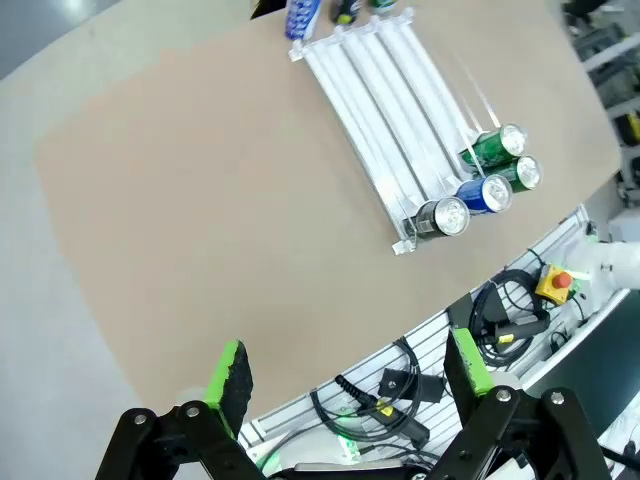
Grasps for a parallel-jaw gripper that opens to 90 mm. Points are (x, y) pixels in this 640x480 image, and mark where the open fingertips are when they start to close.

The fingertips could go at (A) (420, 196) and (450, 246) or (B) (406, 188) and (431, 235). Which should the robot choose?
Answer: A

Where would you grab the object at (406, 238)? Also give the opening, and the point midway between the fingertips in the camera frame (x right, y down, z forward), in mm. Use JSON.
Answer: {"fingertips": [[421, 200], [450, 243]], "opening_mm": 74, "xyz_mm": [161, -30, 483]}

